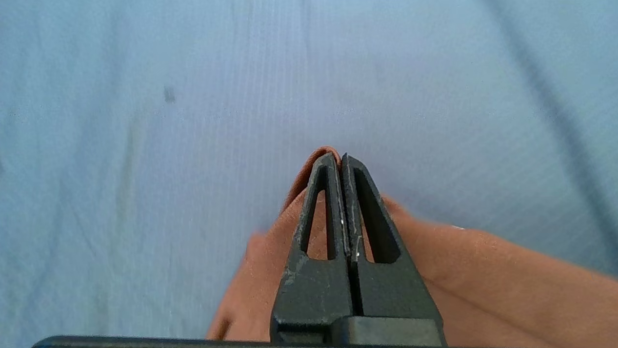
is point 273,180 closer than 600 millimeters to the camera
True or false?

True

Give me the depth of point 178,174. Give it in millimeters. Use a full sentence.

The depth at point 178,174 is 258 millimeters.

Estimate how far point 395,130 lies from point 243,232 in the physical scene. Give it in millimeters. Use a full sentence.

Taking depth into account, point 243,232 and point 395,130 are 143 millimeters apart.

